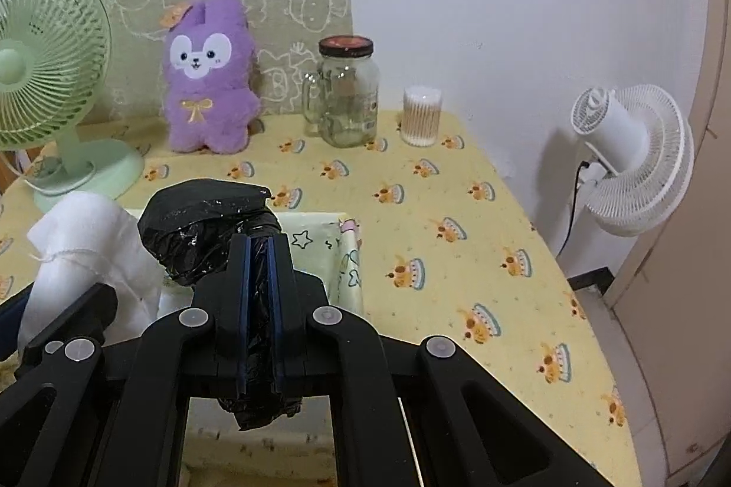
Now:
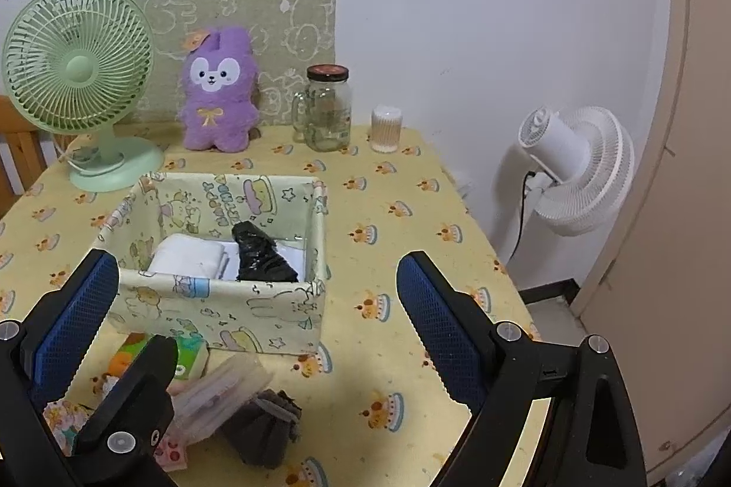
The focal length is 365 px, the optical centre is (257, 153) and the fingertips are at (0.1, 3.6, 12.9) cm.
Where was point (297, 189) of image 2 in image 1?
[315, 232]
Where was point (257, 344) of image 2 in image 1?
[258, 472]
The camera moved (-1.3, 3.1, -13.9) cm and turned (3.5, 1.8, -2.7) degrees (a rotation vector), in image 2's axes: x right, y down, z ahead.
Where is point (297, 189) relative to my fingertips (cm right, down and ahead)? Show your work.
Same point in image 1: (315, 232)
Lens distortion: small
With the camera's turn undone = (315, 232) rotated by (-3.5, -1.8, 2.7) degrees = (300, 258)
Disparity in y = 258 - 189 = 69 px
Pixels from centre = 258 - 153 = 105 px
Depth = (focal length * move down - pixels from centre * move ahead) / disparity = (365 * 3.1 - 105 * (-13.9)) / 69 = (1131.5 - (-1459.5)) / 69 = 2591 / 69 = 37.6 cm
Right of the camera = (x - centre x) * depth / focal length = (297 - 257) * 37.6 / 365 = 4.1 cm
Down from the camera = (y - centre y) * depth / focal length = (189 - 153) * 37.6 / 365 = 3.7 cm
Offset = (right, down, depth) - fingertips = (4.1, 3.7, 37.6) - (0.1, 3.6, 12.9) = (4.0, 0.1, 24.7) cm
Would closing now pinch that exact spot? no
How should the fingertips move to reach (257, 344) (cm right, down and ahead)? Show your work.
Same point in image 1: (258, 472)
Lens distortion: too large to triangulate
Depth by eye ~ 27.8 cm
Right of the camera ~ 0.0 cm
Down from the camera ~ 16.2 cm
Offset = (right, down, depth) - fingertips = (0.0, 16.2, 27.8) - (0.1, 3.6, 12.9) = (-0.1, 12.6, 14.9) cm
Would closing now pinch that exact spot? no
